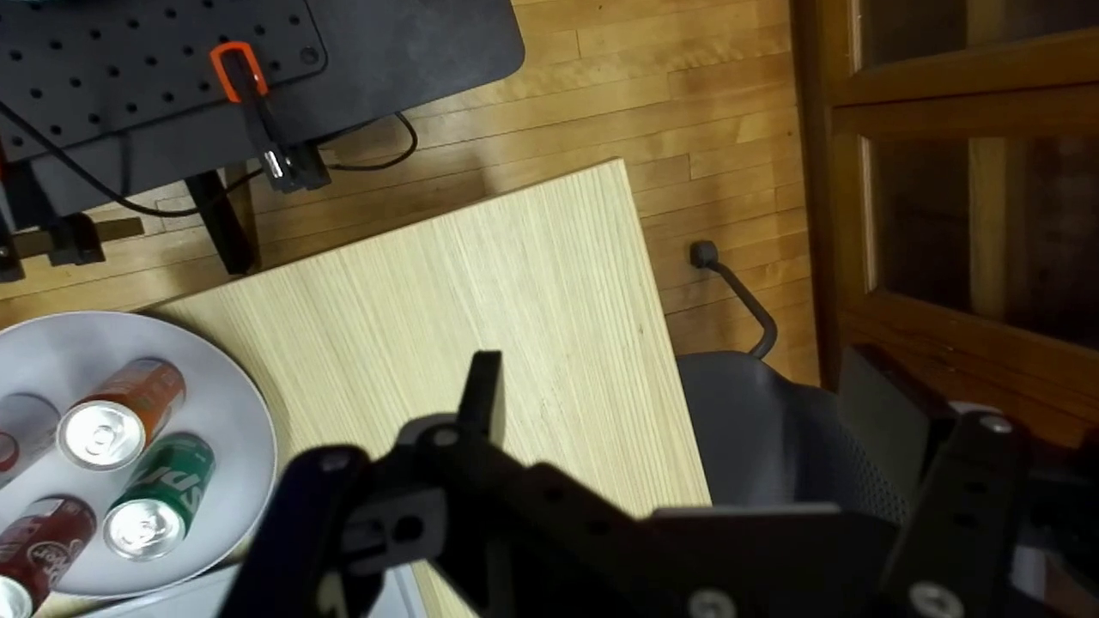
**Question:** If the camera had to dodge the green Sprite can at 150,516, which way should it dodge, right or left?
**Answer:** right

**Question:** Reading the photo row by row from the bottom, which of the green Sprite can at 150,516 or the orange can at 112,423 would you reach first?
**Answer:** the green Sprite can

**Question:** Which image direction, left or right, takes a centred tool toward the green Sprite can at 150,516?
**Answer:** left

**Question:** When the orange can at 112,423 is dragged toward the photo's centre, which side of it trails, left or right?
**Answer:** left

